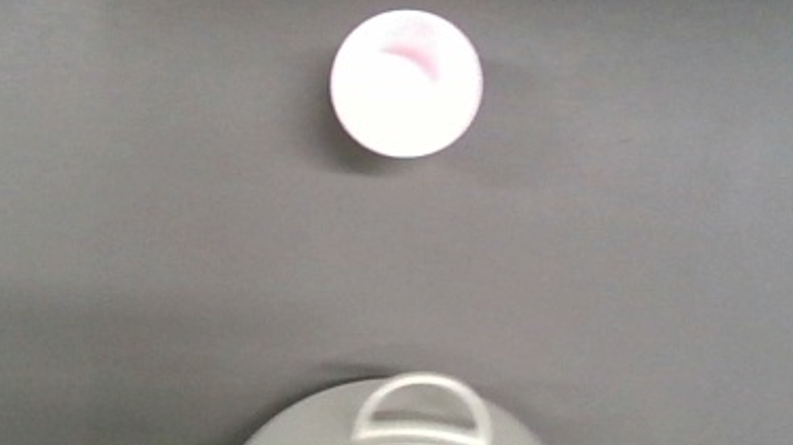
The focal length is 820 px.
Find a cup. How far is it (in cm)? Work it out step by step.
Pixel: (403, 83)
Edges: (330, 85), (481, 85)
Size in pixels = 481 - 330 = 151 px
Real size ≈ 8.7 cm
Distance = focal length · real size / size in pixels = 820 · 8.7 / 151 = 47.2 cm
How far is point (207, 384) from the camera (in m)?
0.555
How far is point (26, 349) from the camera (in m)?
0.549
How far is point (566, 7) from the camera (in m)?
0.511
